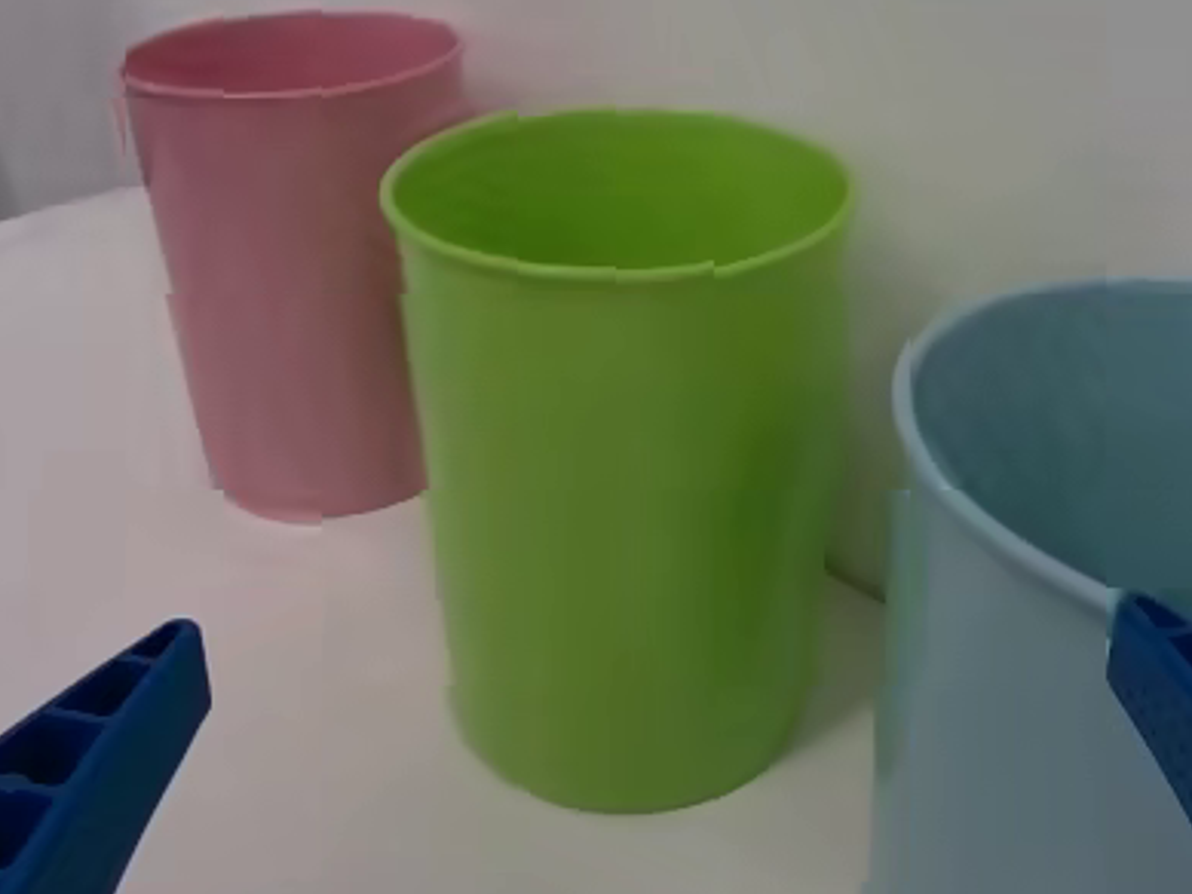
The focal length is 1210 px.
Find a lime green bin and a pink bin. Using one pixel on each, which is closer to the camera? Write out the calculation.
Lime green bin: at (626, 445), depth ≈ 36.7 cm
Pink bin: at (286, 264), depth ≈ 54.7 cm
Comparison: 36.7 < 54.7
Answer: lime green bin
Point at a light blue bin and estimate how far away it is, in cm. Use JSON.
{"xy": [1031, 849], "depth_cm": 24.6}
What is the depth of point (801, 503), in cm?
41.1
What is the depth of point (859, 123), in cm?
47.3
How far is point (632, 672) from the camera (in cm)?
40.9
